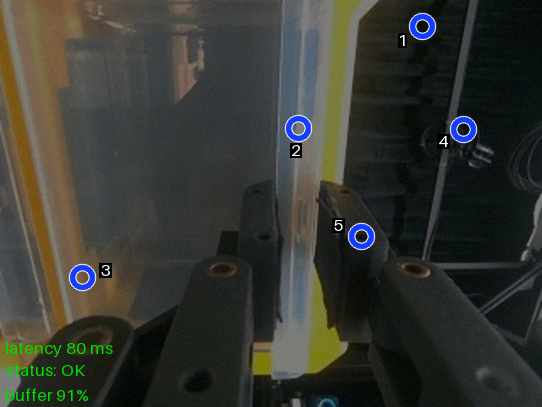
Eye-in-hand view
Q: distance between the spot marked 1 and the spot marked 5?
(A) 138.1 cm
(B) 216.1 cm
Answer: B
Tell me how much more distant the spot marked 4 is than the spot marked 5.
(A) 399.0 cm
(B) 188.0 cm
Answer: B
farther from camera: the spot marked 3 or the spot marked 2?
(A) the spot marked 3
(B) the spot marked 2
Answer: A
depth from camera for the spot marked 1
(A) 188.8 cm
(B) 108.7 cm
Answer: A
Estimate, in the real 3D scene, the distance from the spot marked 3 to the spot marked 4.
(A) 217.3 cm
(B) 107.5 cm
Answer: A
